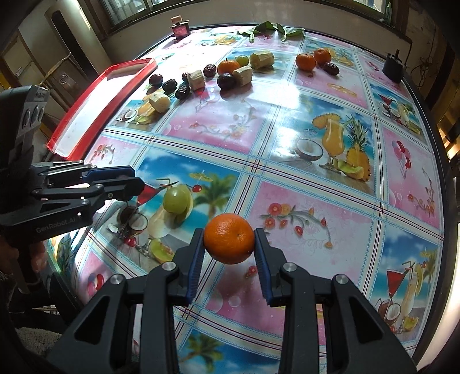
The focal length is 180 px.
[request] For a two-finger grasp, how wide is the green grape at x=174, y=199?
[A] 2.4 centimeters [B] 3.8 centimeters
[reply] A
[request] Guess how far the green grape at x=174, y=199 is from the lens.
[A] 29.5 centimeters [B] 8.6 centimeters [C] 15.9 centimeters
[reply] C
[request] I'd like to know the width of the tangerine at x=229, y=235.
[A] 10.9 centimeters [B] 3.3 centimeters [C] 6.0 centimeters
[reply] B
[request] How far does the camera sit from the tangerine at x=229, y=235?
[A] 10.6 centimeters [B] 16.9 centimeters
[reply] A
